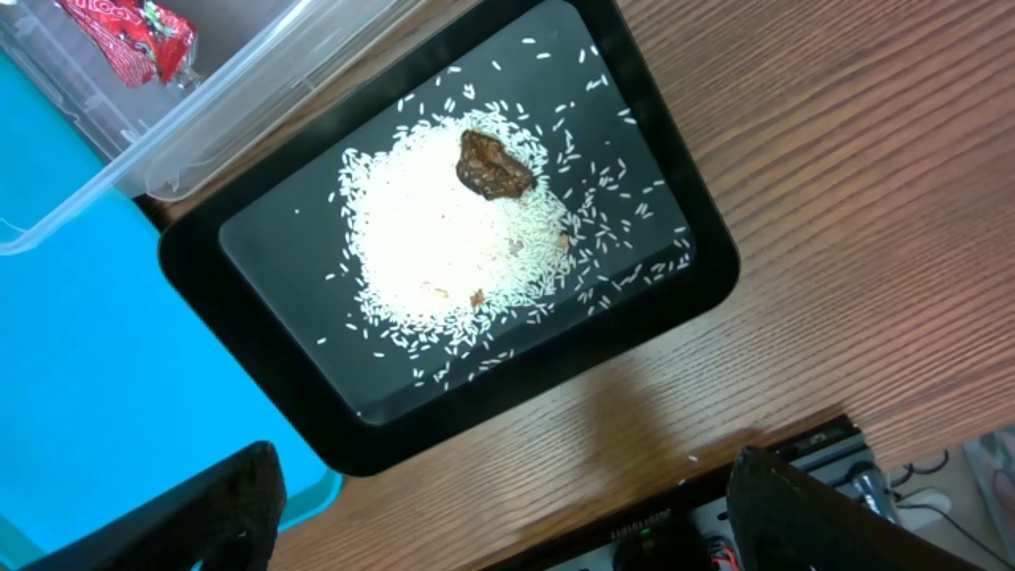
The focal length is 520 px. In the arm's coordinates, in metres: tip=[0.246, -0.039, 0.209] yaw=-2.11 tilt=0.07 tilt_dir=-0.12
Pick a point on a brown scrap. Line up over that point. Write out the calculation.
Brown scrap: at (492, 172)
Going straight down, the gripper lands at: (517, 212)
Gap right in the picture: about -0.014 m
Gap up in the picture: about 0.023 m
Picture right, in the arm's axes = (cos(yaw), sin(yaw)) = (cos(-2.11), sin(-2.11)) = (-0.513, -0.858)
Picture up, in the arm's axes = (-sin(yaw), cos(yaw)) = (0.858, -0.513)
Move = gap right * picture right + gap up * picture up = -0.014 * (-0.513, -0.858) + 0.023 * (0.858, -0.513) = (0.027, 0.000) m
Target = tip + move = (0.246, -0.039) + (0.027, 0.000) = (0.273, -0.039) m
Distance to move = sqrt(0.027^2 + 0.000^2) = 0.027 m
Already lined up (within 0.02 m)? 0.027 >= 0.02, so no
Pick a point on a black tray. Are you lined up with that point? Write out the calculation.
Black tray: at (248, 254)
Going straight down, the gripper lands at: (517, 212)
Gap right in the picture: about -0.166 m
Gap up in the picture: about -0.028 m
Picture right, in the arm's axes = (cos(yaw), sin(yaw)) = (cos(-2.11), sin(-2.11)) = (-0.513, -0.858)
Picture up, in the arm's axes = (-sin(yaw), cos(yaw)) = (0.858, -0.513)
Move = gap right * picture right + gap up * picture up = -0.166 * (-0.513, -0.858) + (-0.028) * (0.858, -0.513) = (0.061, 0.157) m
Target = tip + move = (0.246, -0.039) + (0.061, 0.157) = (0.307, 0.118) m
Distance to move = sqrt(0.061^2 + 0.157^2) = 0.168 m
Lined up (within 0.02 m)? 0.168 >= 0.02, so no
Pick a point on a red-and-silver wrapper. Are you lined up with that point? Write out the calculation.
Red-and-silver wrapper: at (146, 38)
Going straight down, the gripper lands at: (517, 212)
Gap right in the picture: about -0.167 m
Gap up in the picture: about 0.088 m
Picture right, in the arm's axes = (cos(yaw), sin(yaw)) = (cos(-2.11), sin(-2.11)) = (-0.513, -0.858)
Picture up, in the arm's axes = (-sin(yaw), cos(yaw)) = (0.858, -0.513)
Move = gap right * picture right + gap up * picture up = -0.167 * (-0.513, -0.858) + 0.088 * (0.858, -0.513) = (0.161, 0.098) m
Target = tip + move = (0.246, -0.039) + (0.161, 0.098) = (0.407, 0.059) m
Distance to move = sqrt(0.161^2 + 0.098^2) = 0.188 m
Lined up (within 0.02 m)? 0.188 >= 0.02, so no
